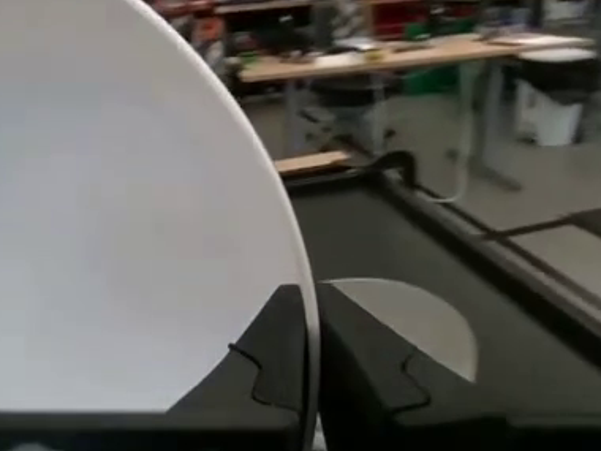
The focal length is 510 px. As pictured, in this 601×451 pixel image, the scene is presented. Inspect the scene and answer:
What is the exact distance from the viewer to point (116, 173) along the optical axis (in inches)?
5.27

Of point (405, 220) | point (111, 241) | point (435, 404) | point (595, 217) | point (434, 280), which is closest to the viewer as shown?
point (435, 404)

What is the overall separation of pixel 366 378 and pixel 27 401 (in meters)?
0.12

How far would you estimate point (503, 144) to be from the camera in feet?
12.30

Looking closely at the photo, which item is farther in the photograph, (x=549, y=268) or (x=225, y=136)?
(x=549, y=268)

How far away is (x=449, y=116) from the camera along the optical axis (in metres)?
4.38

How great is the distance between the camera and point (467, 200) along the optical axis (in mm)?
2947

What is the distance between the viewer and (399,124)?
4291 millimetres

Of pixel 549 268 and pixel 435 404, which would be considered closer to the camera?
pixel 435 404

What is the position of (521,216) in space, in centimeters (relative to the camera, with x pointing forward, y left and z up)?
(274.0, -112.6, 5.0)

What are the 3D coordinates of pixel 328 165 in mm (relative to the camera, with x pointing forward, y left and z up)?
(915, -46, 107)

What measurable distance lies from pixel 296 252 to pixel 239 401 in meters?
0.04

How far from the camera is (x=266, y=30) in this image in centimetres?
291.3

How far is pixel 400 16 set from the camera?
4.16 metres

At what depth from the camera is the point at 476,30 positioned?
328.8 cm

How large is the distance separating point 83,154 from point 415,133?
4097mm

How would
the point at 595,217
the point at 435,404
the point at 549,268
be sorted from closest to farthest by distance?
the point at 435,404 < the point at 549,268 < the point at 595,217

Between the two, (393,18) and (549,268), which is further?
(393,18)

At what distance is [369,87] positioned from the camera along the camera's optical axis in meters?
3.46

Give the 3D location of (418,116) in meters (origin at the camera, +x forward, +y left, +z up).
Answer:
(4.440, -0.986, 0.928)

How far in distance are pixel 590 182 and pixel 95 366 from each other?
342.9 centimetres

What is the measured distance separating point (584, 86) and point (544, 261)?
5.784ft

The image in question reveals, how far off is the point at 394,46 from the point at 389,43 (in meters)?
0.10
